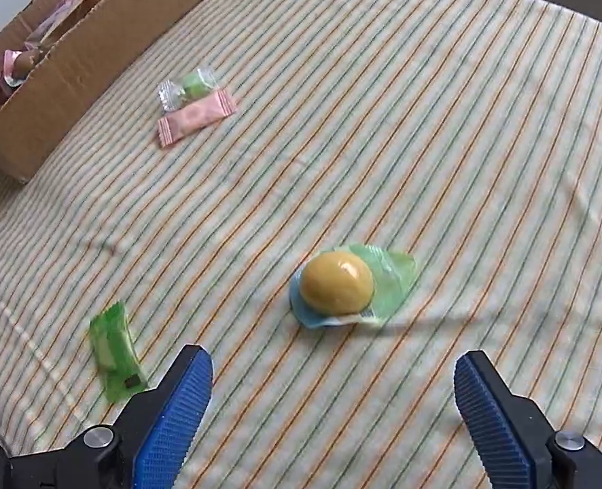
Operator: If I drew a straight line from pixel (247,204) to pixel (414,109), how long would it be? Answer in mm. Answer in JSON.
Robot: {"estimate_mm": 97}
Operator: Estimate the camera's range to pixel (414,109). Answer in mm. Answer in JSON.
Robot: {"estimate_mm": 201}
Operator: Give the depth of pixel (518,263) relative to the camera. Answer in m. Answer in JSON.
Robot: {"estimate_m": 0.156}
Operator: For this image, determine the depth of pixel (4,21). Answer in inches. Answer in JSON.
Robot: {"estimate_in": 12.8}
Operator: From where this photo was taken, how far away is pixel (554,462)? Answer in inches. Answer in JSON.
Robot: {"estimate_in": 2.5}
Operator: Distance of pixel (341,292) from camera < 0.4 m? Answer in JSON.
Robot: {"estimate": true}
